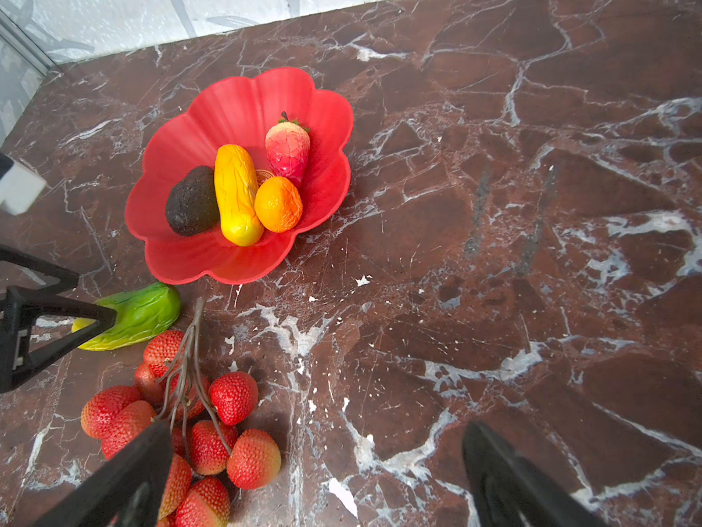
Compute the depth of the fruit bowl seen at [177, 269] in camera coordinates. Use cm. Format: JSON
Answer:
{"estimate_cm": 26.8}
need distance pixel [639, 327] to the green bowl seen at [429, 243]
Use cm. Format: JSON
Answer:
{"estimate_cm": null}
